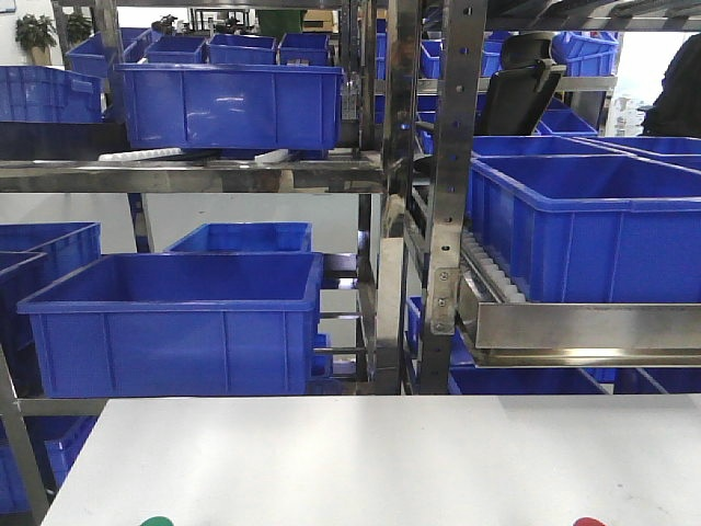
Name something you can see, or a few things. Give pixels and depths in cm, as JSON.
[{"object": "blue bin behind", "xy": [238, 236], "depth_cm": 161.6}, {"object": "steel shelving rack", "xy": [492, 332], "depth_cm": 77.2}]
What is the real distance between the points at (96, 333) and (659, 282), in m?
0.878
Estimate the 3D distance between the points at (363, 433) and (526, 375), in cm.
73.7
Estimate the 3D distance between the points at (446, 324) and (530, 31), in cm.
96.2
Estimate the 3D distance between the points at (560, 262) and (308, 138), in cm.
62.2
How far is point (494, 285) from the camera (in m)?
0.937
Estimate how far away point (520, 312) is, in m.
0.766
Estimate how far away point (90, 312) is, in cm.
88.0
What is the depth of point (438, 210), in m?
0.834
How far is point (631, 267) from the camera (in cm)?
75.9
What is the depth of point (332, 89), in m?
1.149
